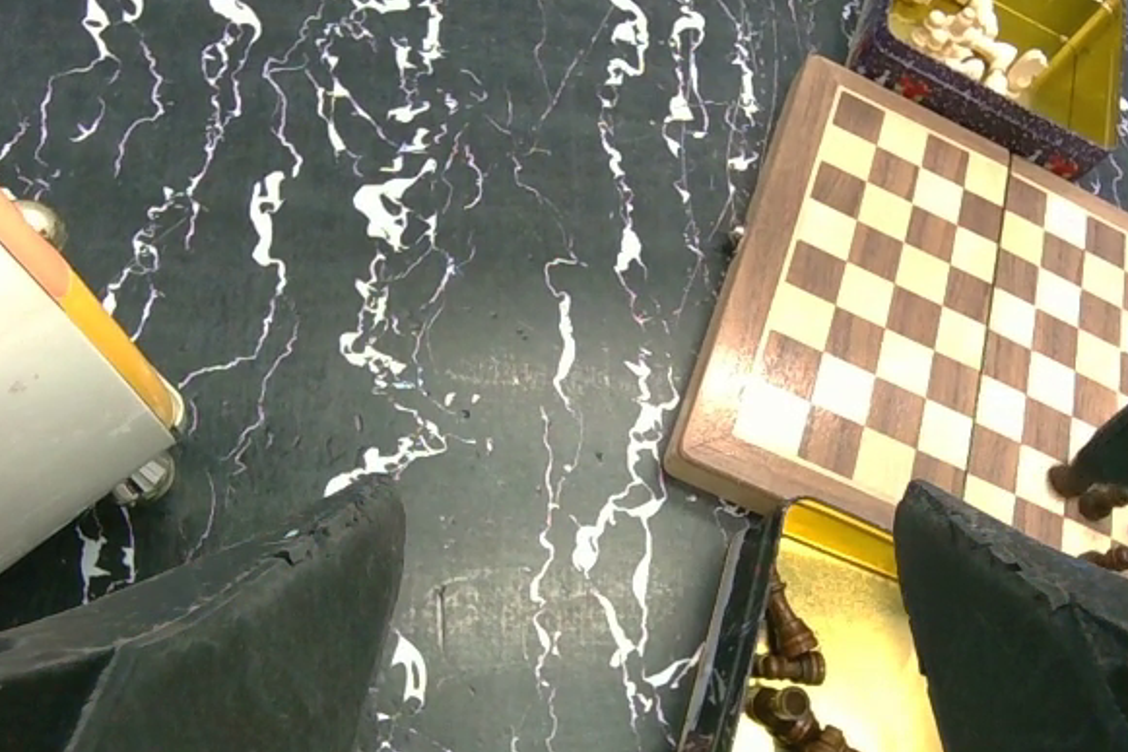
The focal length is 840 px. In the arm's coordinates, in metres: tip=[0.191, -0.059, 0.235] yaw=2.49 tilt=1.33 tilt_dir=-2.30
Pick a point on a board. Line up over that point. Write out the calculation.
Board: at (958, 306)
Spot straight below the gripper: (488, 661)
Gap right in the image ≈ 0.237 m
Gap up in the image ≈ 0.195 m
Image right, in the arm's axes = (cos(yaw), sin(yaw)) = (cos(2.49), sin(2.49)) = (-0.795, 0.606)
Image up, in the arm's axes = (-sin(yaw), cos(yaw)) = (-0.606, -0.795)
Move = gap right * image right + gap up * image up = 0.237 * (-0.795, 0.606) + 0.195 * (-0.606, -0.795) = (-0.307, -0.011) m
Goal = tip + move = (0.191, -0.059) + (-0.307, -0.011) = (-0.116, -0.070) m
Distance to move = sqrt((-0.307)^2 + (-0.011)^2) = 0.307 m
Already lined up (within 0.02 m)? 0.307 >= 0.02, so no
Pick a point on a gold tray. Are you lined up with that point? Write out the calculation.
Gold tray: at (837, 568)
Spot straight below the gripper: (488, 661)
Gap right in the image ≈ 0.161 m
Gap up in the image ≈ 0.049 m
Image right, in the arm's axes = (cos(yaw), sin(yaw)) = (cos(2.49), sin(2.49)) = (-0.795, 0.606)
Image up, in the arm's axes = (-sin(yaw), cos(yaw)) = (-0.606, -0.795)
Move = gap right * image right + gap up * image up = 0.161 * (-0.795, 0.606) + 0.049 * (-0.606, -0.795) = (-0.158, 0.059) m
Goal = tip + move = (0.191, -0.059) + (-0.158, 0.059) = (0.033, 0.000) m
Distance to move = sqrt((-0.158)^2 + 0.059^2) = 0.169 m
Lined up (within 0.02 m)? 0.169 >= 0.02, so no
